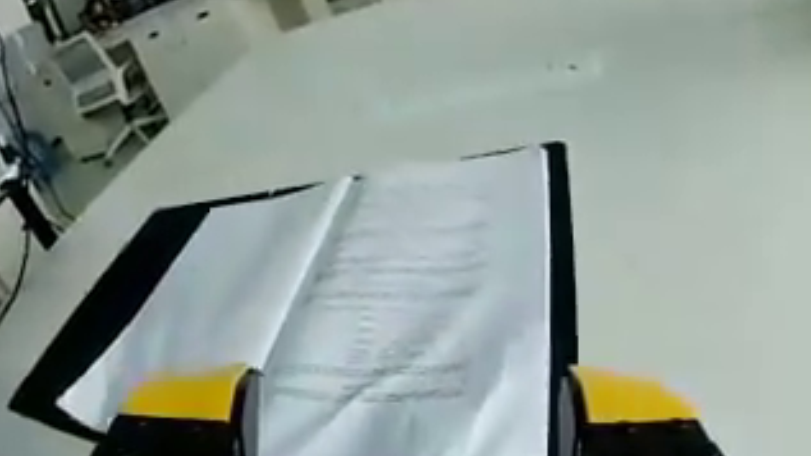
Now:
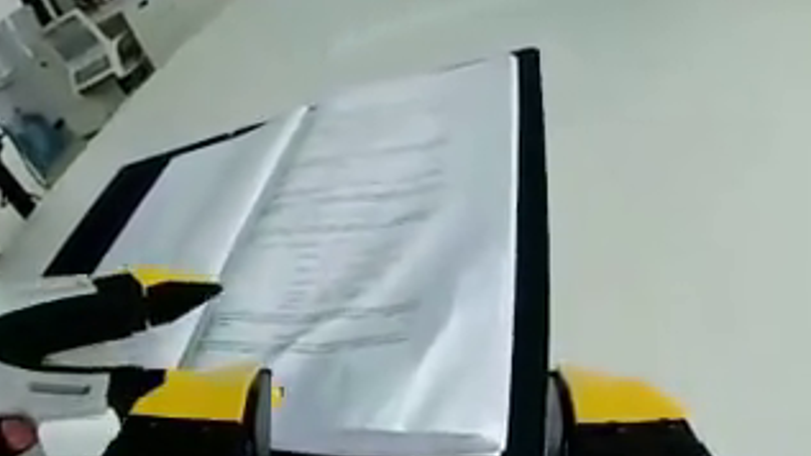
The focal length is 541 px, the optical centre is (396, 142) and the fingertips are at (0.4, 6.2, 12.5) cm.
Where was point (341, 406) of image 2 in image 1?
[411, 446]
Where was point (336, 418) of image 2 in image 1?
out of view
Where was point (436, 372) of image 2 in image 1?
[491, 422]
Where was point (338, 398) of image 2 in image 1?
[409, 440]
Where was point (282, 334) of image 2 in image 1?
[350, 385]
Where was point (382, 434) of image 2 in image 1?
out of view
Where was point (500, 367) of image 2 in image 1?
[540, 416]
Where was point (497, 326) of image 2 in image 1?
[538, 383]
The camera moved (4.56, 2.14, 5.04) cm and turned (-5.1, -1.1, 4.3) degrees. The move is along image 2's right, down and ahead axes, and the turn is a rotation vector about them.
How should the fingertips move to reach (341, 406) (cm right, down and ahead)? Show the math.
Same point in image 1: (411, 446)
Lens distortion: too large to triangulate
Depth by eye ≈ 20.6 cm
Right of the camera ≈ -2.3 cm
Down from the camera ≈ 11.0 cm
Offset = (right, down, depth) - fingertips = (-2.3, 11.0, 20.6) - (0.4, 6.2, 12.5) = (-2.7, 4.8, 8.1) cm
Would closing now pinch that exact spot? no
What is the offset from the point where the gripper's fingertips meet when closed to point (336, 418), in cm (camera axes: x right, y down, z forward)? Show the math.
Same point in image 1: out of view, so can't triangulate
Depth by eye ≈ 20.2 cm
Right of the camera ≈ -2.5 cm
Down from the camera ≈ 11.4 cm
Offset = (right, down, depth) - fingertips = (-2.5, 11.4, 20.2) - (0.4, 6.2, 12.5) = (-2.9, 5.2, 7.7) cm
Would closing now pinch that exact spot? no
